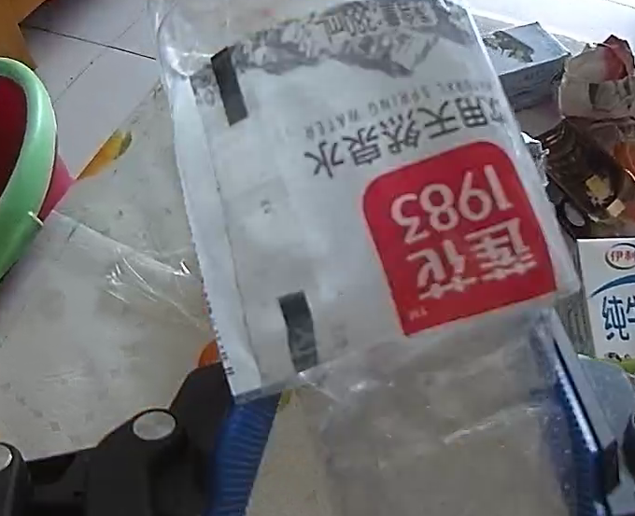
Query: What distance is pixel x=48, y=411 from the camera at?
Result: 29.2 centimetres
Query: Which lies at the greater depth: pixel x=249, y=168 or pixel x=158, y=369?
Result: Pixel x=158, y=369
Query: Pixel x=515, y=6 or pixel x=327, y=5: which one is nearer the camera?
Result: Pixel x=327, y=5
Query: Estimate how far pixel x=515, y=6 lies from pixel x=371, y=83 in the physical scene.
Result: 126.0 centimetres
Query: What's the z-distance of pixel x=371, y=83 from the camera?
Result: 8.0 centimetres
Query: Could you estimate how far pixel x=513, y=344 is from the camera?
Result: 8.1 centimetres
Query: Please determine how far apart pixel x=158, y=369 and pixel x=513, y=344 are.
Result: 25.4 centimetres
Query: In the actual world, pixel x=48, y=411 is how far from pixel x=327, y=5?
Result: 28.9 centimetres
